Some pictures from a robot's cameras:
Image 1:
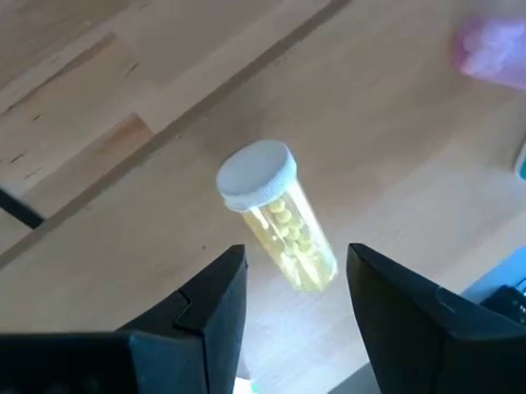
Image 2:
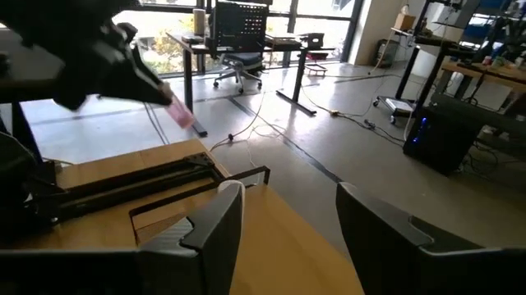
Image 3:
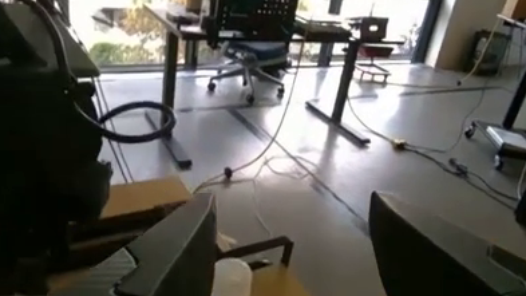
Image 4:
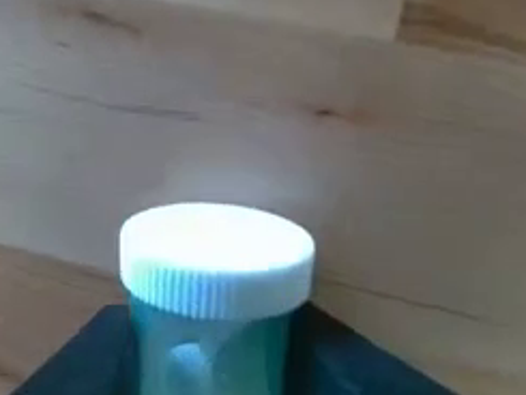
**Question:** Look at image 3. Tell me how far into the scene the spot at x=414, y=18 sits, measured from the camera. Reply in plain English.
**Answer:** From where the picture was taken, the spot at x=414, y=18 is about 4888 millimetres away.

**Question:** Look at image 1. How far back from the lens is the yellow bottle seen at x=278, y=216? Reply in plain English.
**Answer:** From the lens, the yellow bottle seen at x=278, y=216 is about 111 millimetres away.

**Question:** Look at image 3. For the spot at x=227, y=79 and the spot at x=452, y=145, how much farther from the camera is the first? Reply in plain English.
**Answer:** Taking the spot at x=452, y=145 as the reference, the spot at x=227, y=79 is farther away by 509 millimetres.

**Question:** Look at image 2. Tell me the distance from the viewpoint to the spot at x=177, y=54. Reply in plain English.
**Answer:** Looking through the camera, the spot at x=177, y=54 is about 3415 millimetres away.

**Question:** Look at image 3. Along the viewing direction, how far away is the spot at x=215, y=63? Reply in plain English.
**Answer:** Looking through the camera, the spot at x=215, y=63 is about 3700 millimetres away.

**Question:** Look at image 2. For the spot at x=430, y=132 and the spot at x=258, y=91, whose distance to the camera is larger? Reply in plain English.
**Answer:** Comparing the spot at x=258, y=91 and the spot at x=430, y=132, the more distant object is the spot at x=258, y=91.

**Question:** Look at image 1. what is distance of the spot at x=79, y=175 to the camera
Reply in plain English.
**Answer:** Relative to the camera, the spot at x=79, y=175 sits at a depth of 261 millimetres.

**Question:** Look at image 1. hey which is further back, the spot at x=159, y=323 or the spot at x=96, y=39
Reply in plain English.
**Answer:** Ranking the spot at x=159, y=323 and the spot at x=96, y=39 by depth, the farther comes out as the spot at x=96, y=39.

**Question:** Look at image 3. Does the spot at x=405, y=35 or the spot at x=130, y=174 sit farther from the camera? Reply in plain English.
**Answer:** Seen from the camera, of the spot at x=405, y=35 and the spot at x=130, y=174 the further one is the spot at x=405, y=35.

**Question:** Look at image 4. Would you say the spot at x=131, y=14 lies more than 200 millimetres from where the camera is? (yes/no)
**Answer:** no

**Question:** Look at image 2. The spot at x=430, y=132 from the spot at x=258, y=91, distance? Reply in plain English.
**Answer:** The actual distance between the spot at x=430, y=132 and the spot at x=258, y=91 is close to 1993 millimetres.

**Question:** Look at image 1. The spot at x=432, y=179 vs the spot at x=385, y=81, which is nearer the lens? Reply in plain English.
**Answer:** For the spot at x=432, y=179 versus the spot at x=385, y=81, closer to the camera is the spot at x=385, y=81.

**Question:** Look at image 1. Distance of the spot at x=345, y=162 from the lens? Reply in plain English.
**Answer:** The range from the camera to the spot at x=345, y=162 is 145 millimetres.

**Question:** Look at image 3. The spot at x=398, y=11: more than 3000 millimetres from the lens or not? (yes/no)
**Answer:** yes

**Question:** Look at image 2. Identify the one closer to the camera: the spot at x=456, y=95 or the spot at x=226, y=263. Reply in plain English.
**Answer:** Between the spot at x=226, y=263 and the spot at x=456, y=95, the nearer to the camera turns out to be the spot at x=226, y=263.

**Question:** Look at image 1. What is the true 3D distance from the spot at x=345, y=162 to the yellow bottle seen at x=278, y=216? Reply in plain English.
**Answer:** The spot at x=345, y=162 and the yellow bottle seen at x=278, y=216 sit about 49 millimetres from each other.

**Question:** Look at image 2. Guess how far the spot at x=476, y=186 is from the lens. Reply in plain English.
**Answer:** Seen from the camera, the spot at x=476, y=186 lies at a depth of 2239 millimetres.

